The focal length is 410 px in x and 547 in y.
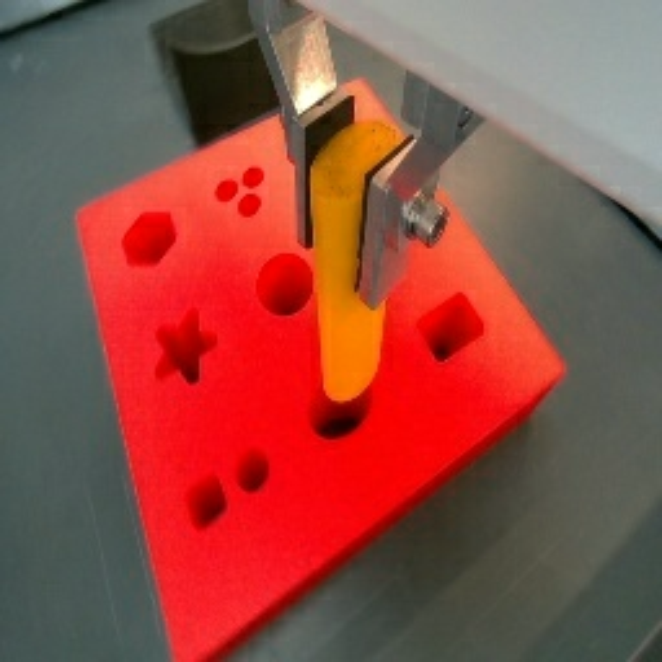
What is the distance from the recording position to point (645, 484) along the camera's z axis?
0.822ft

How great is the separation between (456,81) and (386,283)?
6.1cm

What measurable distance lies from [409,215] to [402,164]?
11 millimetres

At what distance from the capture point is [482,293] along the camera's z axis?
0.246 meters

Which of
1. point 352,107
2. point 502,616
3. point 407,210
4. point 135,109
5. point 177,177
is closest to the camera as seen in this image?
point 407,210

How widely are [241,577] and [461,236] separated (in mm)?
200

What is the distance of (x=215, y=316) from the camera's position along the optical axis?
241 millimetres

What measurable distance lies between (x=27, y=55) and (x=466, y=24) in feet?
1.742

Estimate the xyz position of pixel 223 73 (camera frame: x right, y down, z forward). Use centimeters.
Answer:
(-8.5, -16.6, 34.3)

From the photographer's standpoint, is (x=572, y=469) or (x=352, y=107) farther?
(x=572, y=469)

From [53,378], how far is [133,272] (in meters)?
0.092

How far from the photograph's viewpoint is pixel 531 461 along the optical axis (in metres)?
0.257

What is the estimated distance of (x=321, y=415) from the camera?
24.0cm

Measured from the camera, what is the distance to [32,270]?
31.9 centimetres

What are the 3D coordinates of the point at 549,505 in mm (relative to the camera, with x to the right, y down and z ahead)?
(139, 79, 247)

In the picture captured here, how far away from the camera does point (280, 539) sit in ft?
0.636

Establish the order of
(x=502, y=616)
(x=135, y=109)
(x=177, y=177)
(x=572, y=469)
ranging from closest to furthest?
(x=502, y=616)
(x=572, y=469)
(x=177, y=177)
(x=135, y=109)

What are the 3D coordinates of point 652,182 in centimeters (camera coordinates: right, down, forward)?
(4.8, -1.7, 5.9)

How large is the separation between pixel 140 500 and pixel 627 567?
0.272 metres

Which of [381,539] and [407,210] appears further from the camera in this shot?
[381,539]

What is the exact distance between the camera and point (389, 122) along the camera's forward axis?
0.307 metres

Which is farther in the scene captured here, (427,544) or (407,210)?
(427,544)

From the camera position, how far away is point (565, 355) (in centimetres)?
28.6
